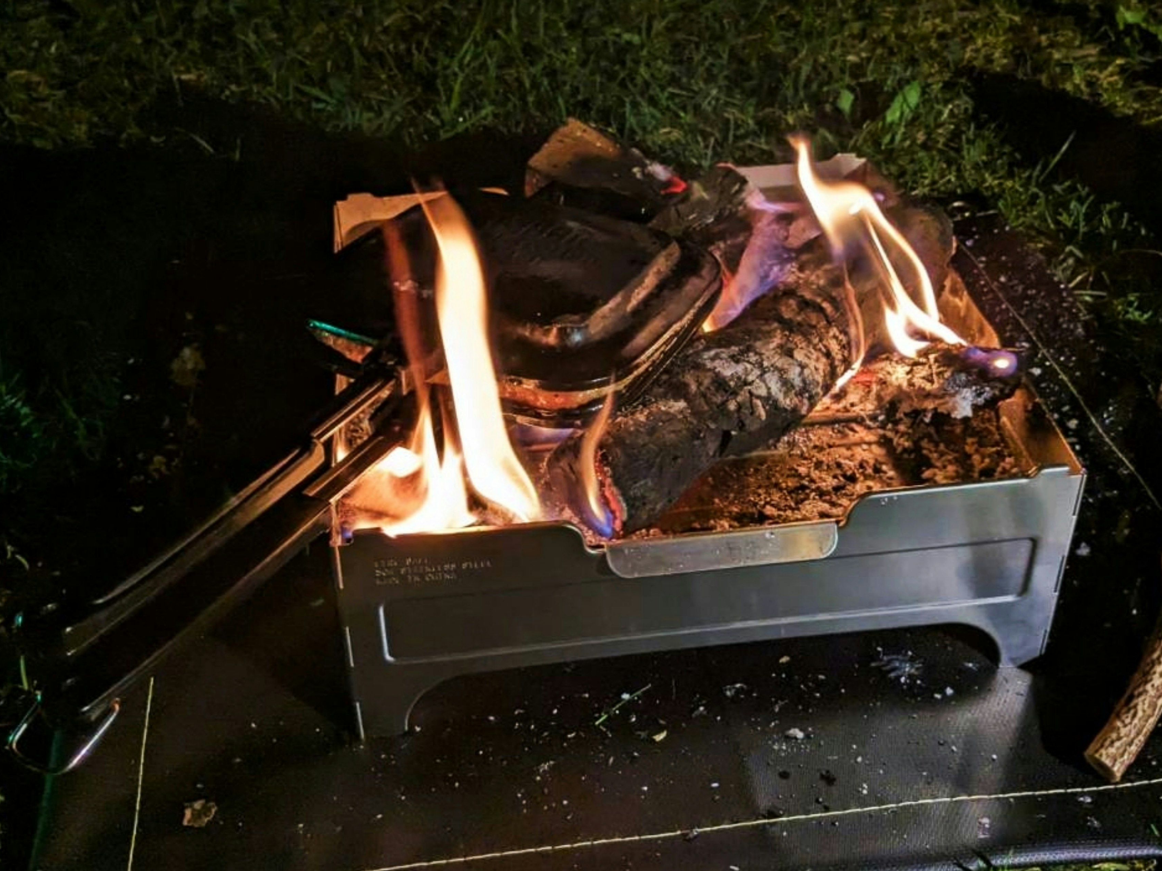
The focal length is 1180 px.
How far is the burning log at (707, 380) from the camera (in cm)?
64.2
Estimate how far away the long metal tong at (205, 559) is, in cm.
48.7
